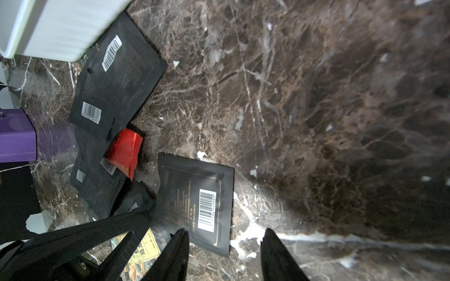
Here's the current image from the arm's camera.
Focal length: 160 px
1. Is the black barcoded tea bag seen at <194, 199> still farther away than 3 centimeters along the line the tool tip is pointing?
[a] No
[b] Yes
[b] Yes
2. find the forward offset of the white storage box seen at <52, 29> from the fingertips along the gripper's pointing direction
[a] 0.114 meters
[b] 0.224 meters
[a] 0.114 meters
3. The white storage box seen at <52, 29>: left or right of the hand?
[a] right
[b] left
[b] left
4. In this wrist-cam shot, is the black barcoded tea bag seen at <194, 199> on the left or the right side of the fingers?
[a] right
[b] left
[b] left
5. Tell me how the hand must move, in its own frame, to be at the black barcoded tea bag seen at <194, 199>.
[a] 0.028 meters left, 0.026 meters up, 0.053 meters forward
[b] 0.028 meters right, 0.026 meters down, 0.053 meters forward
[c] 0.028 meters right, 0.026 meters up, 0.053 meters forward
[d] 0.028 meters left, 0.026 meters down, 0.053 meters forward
[d] 0.028 meters left, 0.026 meters down, 0.053 meters forward
